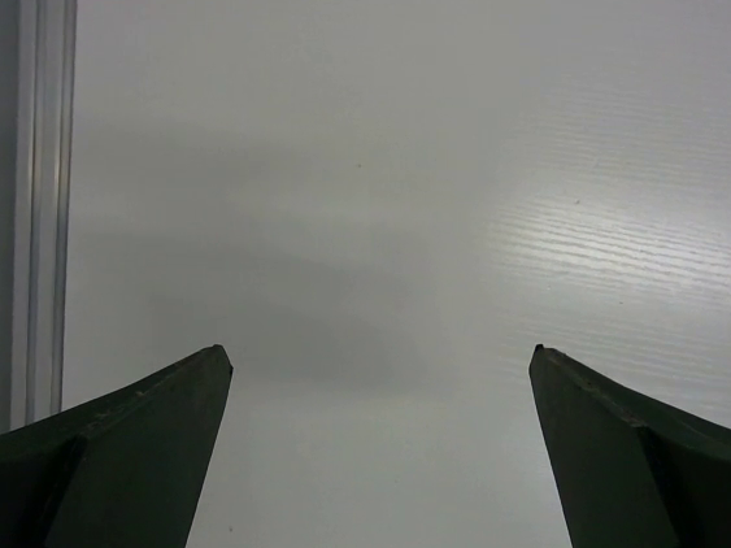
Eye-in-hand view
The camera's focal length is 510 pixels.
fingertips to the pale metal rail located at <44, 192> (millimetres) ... 251
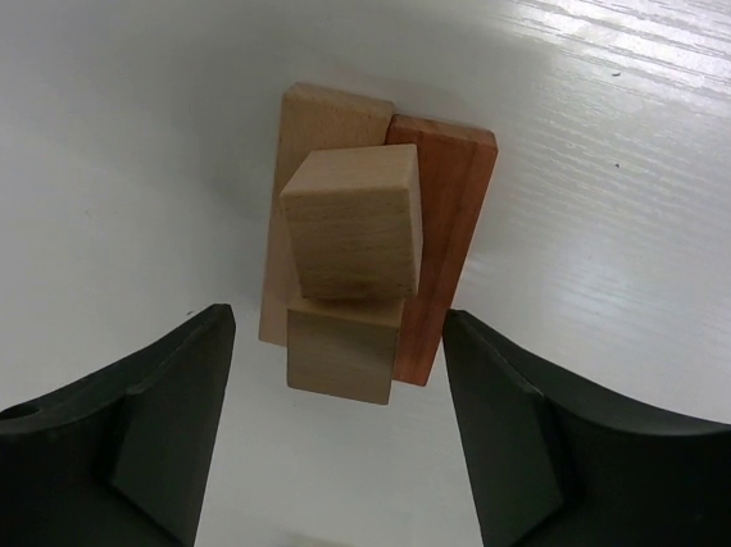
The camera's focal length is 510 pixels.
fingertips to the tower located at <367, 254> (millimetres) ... 37
